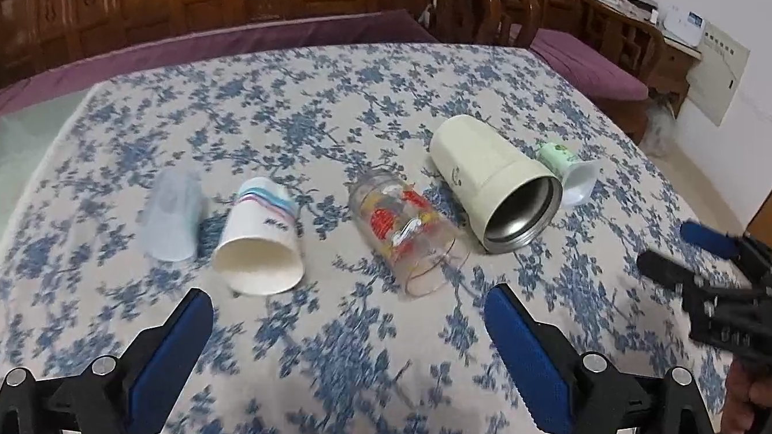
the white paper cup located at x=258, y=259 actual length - 9.7 cm
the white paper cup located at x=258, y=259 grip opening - 6.1 cm
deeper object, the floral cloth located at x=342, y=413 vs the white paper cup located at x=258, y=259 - the white paper cup
